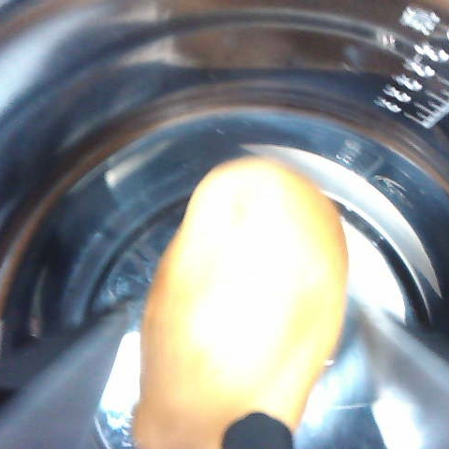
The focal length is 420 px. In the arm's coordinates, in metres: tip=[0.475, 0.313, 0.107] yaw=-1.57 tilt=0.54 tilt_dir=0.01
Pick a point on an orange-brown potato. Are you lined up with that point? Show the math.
Orange-brown potato: at (245, 299)
Going straight down, the gripper lands at: (255, 324)
Offset right in the image ≈ -0.003 m
Offset up in the image ≈ 0.007 m
Image right, in the arm's axes = (cos(yaw), sin(yaw)) = (cos(-1.57), sin(-1.57)) = (0.001, -1.000)
Image up, in the arm's axes = (-sin(yaw), cos(yaw)) = (1.000, 0.001)
Move = offset right · image right + offset up · image up = -0.003 · (0.001, -1.000) + 0.007 · (1.000, 0.001) = (0.007, 0.003) m
Goal = tip + move = (0.475, 0.313) + (0.007, 0.003) = (0.482, 0.316) m
Distance to move = √(0.007² + 0.003²) = 0.008 m
Lined up (within 0.02 m)? 0.008 < 0.02, so yes
